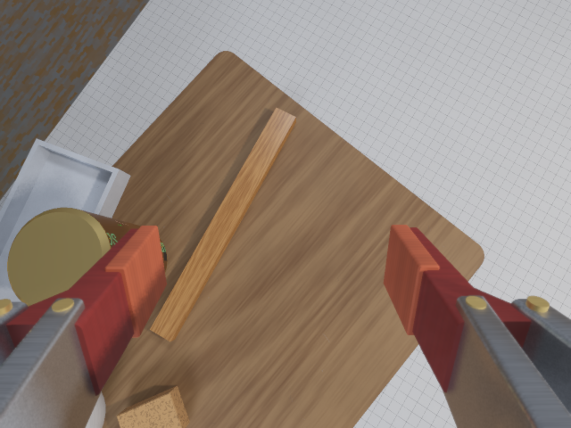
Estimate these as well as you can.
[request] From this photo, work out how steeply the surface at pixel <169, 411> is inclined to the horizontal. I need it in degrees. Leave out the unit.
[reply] 0
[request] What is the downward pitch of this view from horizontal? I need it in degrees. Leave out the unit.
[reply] 81
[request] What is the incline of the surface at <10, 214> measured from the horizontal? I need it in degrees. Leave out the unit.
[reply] 89
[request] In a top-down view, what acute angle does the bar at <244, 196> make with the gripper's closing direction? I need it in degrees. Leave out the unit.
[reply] 61
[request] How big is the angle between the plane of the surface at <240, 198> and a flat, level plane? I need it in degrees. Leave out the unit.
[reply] 0
